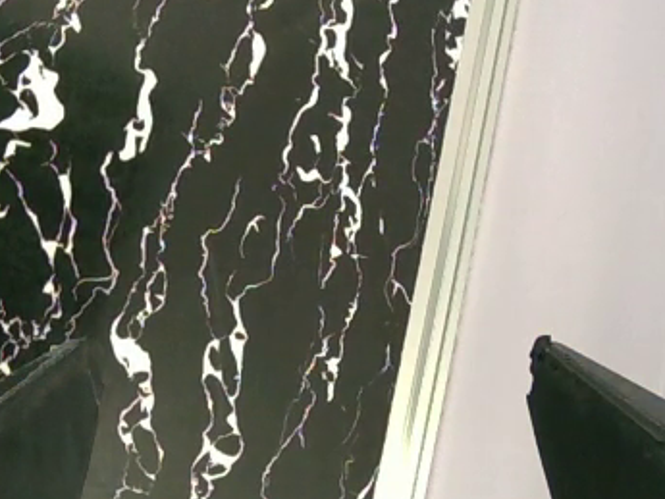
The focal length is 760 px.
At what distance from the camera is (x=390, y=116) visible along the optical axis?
50.0 centimetres

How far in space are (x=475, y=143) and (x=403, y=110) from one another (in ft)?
0.245

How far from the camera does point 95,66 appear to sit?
0.395 m

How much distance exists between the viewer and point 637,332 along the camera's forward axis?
457 millimetres

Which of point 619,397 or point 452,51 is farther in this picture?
point 452,51

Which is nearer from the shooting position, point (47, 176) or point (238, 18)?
point (47, 176)

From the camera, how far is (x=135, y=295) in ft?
1.320

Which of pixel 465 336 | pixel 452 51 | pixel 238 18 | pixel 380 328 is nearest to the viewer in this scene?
pixel 238 18

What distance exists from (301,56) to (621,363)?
0.887 ft

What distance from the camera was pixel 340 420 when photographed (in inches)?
18.48

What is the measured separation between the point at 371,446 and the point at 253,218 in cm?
16.5

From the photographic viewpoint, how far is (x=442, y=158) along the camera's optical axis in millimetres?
525

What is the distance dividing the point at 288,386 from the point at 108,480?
115 mm

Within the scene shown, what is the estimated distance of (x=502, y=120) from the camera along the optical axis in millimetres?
589

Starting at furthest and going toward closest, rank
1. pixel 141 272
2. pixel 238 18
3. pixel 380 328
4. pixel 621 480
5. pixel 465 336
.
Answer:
pixel 465 336, pixel 380 328, pixel 238 18, pixel 141 272, pixel 621 480

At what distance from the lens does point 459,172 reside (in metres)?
0.539

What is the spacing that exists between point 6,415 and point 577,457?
3.44 inches

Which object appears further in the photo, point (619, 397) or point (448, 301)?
point (448, 301)

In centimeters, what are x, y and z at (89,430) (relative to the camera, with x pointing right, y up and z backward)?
(-4.7, -3.5, -14.3)

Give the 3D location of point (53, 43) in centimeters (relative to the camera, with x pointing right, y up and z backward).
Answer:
(-14.3, 10.5, -38.3)

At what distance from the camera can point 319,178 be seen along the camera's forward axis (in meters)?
0.468

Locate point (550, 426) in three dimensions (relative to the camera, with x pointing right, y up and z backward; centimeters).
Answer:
(3.9, -3.2, -13.5)

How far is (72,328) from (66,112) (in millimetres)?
111
